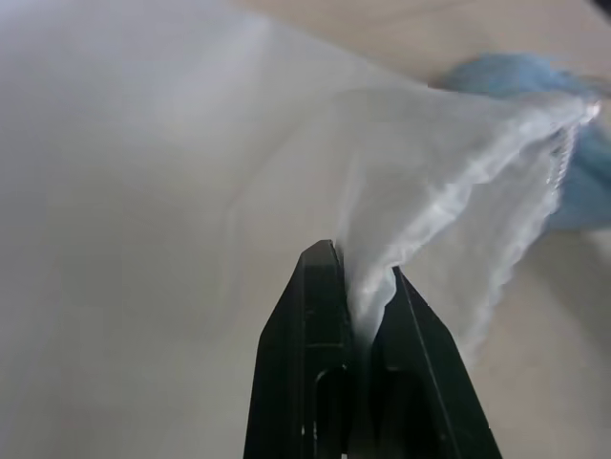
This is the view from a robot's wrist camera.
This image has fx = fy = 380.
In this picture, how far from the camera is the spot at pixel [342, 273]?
Roughly 2.8 in
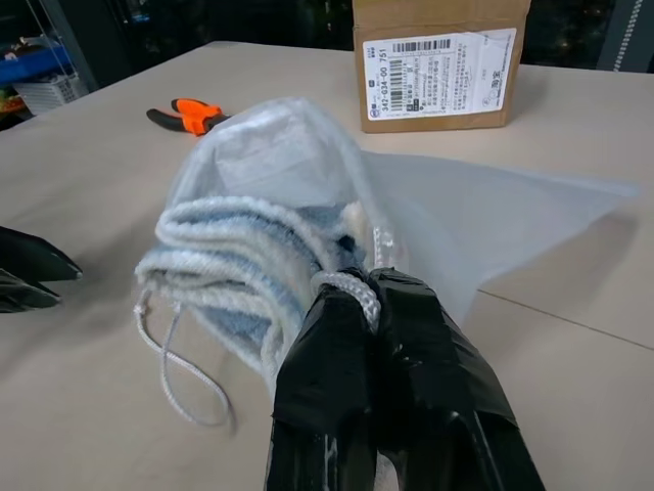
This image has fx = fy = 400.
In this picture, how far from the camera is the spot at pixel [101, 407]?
Roughly 7.9 in
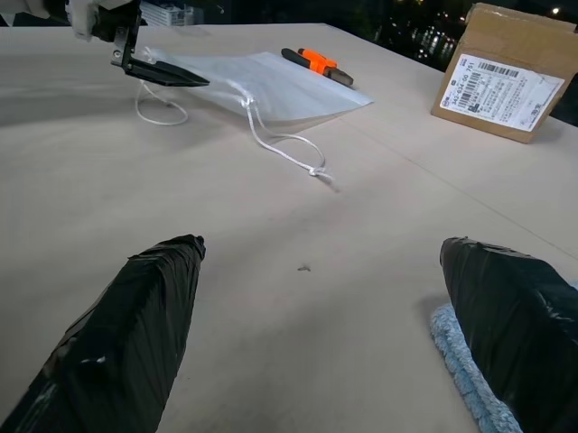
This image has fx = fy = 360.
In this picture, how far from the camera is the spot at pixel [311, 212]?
Roughly 11.0 in
